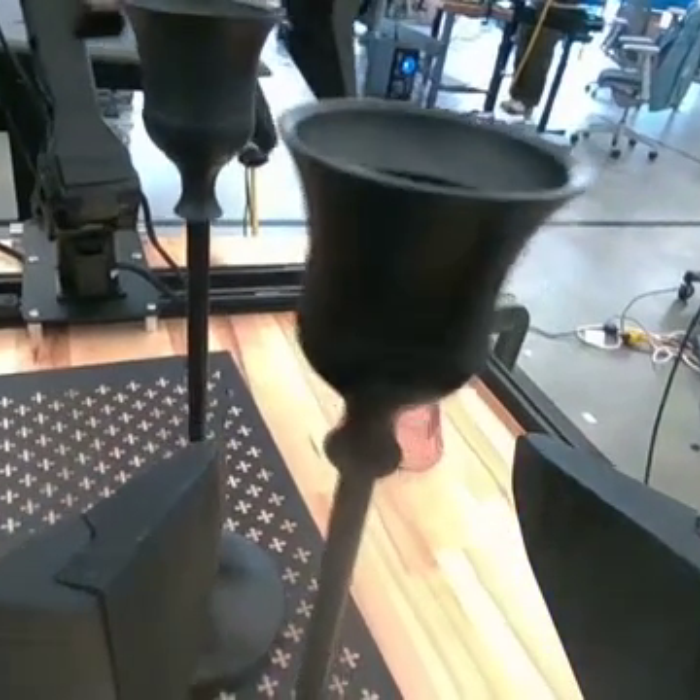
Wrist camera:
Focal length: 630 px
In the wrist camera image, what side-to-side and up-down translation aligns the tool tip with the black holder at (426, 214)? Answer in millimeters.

Shift it 2 millimetres right and 45 millimetres up.

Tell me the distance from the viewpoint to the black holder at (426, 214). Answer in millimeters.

71 millimetres.

